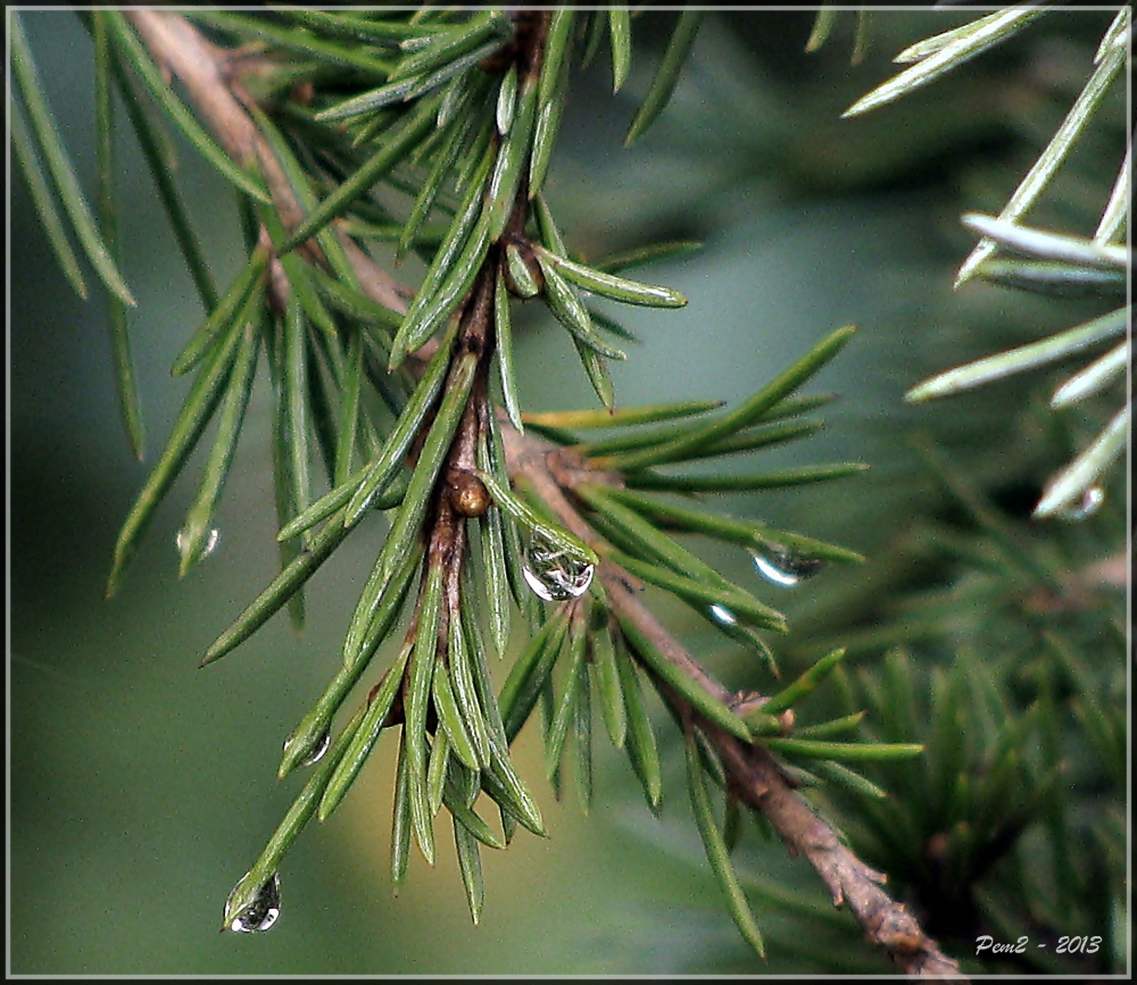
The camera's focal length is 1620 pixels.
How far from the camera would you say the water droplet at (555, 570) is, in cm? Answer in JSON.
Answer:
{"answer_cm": 11.0}
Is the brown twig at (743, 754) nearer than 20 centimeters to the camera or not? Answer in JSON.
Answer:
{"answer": true}
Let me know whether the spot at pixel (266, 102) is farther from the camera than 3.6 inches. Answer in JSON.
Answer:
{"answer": true}
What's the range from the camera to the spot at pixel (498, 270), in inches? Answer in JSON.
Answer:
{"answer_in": 4.5}
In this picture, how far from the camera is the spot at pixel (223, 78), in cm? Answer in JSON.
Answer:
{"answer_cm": 13.9}
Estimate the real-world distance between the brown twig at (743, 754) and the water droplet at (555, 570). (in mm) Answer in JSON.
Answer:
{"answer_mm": 23}
